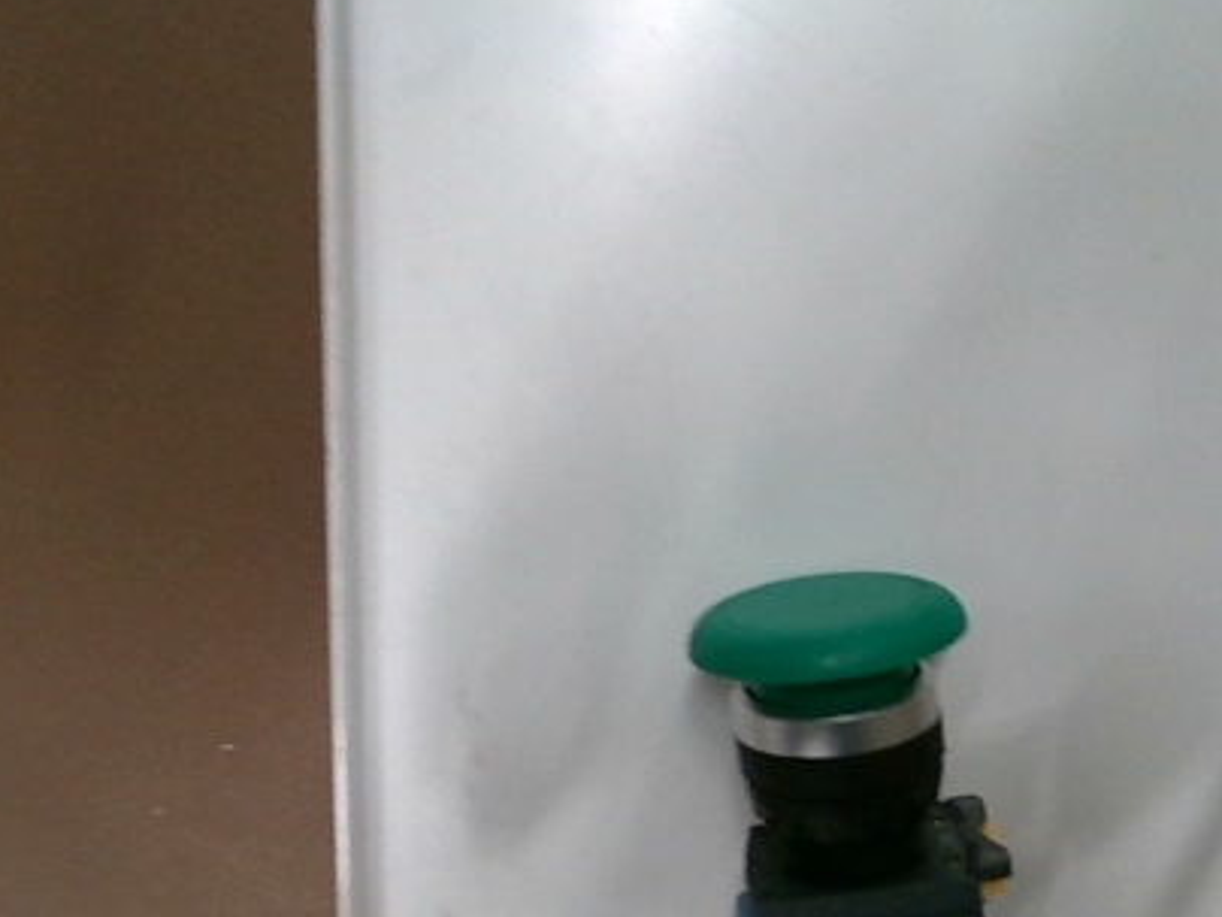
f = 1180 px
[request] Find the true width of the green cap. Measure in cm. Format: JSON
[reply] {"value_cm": 3.6}
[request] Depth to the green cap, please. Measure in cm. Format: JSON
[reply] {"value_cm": 15.6}
